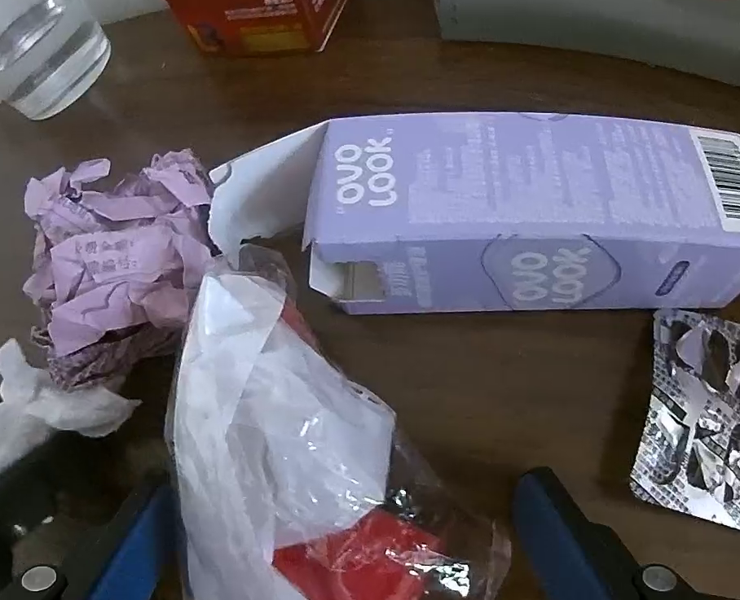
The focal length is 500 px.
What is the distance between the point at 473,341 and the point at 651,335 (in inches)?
2.07

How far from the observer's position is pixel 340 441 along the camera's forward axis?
8.9cm

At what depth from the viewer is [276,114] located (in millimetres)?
173

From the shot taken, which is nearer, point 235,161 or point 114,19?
point 235,161

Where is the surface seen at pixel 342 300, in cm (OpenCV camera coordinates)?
(-0.7, 0.0, 13.3)

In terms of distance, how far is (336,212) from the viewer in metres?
0.111

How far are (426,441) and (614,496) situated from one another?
54 millimetres

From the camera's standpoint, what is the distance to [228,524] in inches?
3.14

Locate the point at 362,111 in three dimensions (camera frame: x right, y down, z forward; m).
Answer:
(-0.002, -0.066, 0.167)

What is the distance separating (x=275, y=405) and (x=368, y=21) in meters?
0.168

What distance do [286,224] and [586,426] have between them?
0.326 feet

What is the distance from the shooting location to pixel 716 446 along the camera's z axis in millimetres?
100

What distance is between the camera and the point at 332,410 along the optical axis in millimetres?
91

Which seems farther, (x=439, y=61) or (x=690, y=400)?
(x=439, y=61)

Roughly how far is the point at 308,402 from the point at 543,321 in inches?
2.93

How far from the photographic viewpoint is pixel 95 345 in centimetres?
11.4

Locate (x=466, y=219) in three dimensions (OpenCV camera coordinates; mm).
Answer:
(21, -17, 105)

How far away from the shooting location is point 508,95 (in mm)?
161

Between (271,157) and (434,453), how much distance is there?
0.288ft

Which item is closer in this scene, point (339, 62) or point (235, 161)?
point (235, 161)

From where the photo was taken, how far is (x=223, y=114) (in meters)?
0.179

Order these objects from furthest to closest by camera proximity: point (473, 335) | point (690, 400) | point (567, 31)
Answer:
point (567, 31)
point (473, 335)
point (690, 400)

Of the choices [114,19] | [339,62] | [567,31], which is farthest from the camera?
[114,19]
